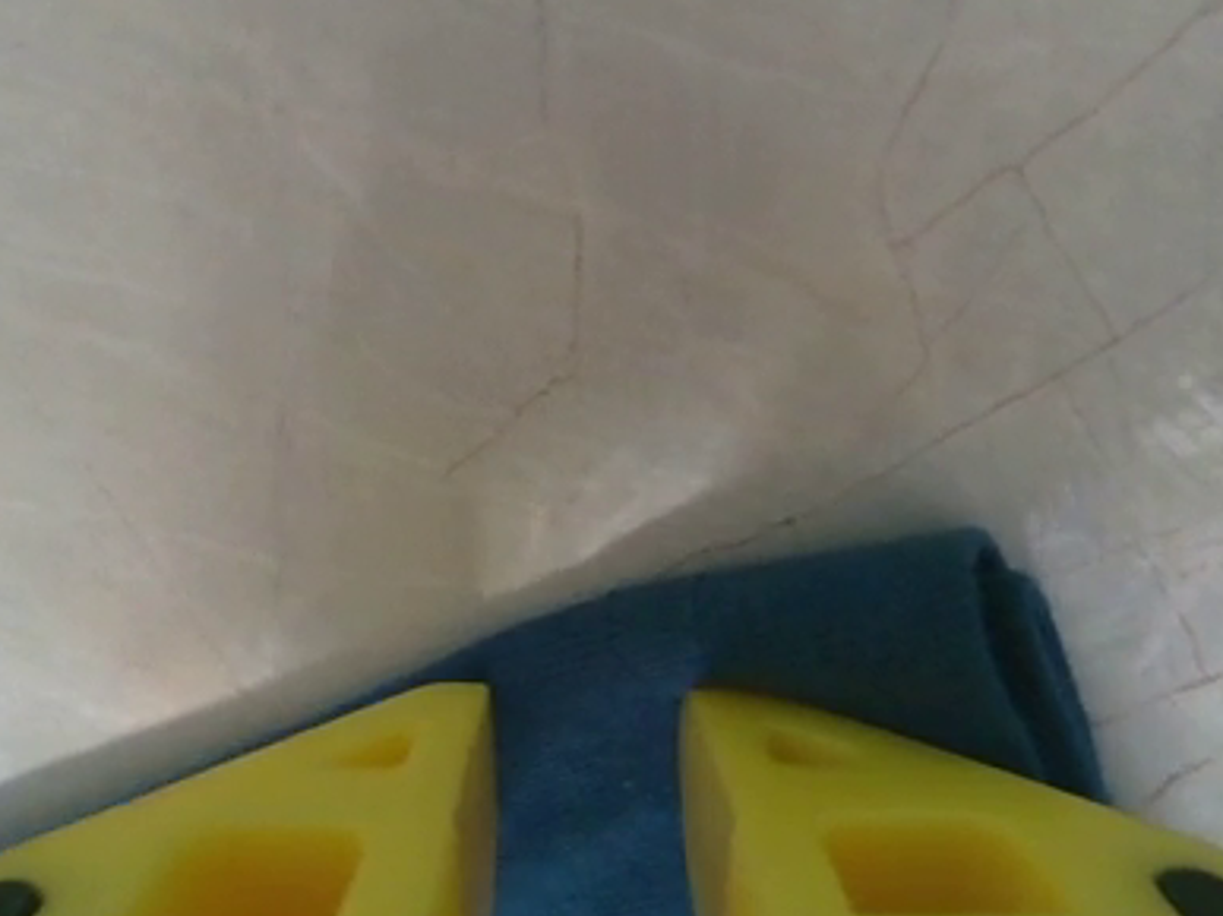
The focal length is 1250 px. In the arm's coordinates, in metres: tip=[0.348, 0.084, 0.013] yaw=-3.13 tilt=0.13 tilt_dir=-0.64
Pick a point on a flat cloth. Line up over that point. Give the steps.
Flat cloth: at (839, 639)
Where the gripper would land: (591, 735)
Error right in the picture ≈ 0.017 m
Error up in the picture ≈ 0.012 m
Picture right, in the arm's axes = (cos(yaw), sin(yaw)) = (cos(-3.13), sin(-3.13)) = (-1.000, -0.012)
Picture up, in the arm's axes = (-sin(yaw), cos(yaw)) = (0.012, -1.000)
Move = error right × picture right + error up × picture up = 0.017 × (-1.000, -0.012) + 0.012 × (0.012, -1.000) = (-0.017, -0.012) m
Target = tip + move = (0.348, 0.084) + (-0.017, -0.012) = (0.331, 0.072) m
Distance to move = √((-0.017)² + (-0.012)²) = 0.021 m
Already lined up (within 0.02 m)? 0.021 ≥ 0.02, so no
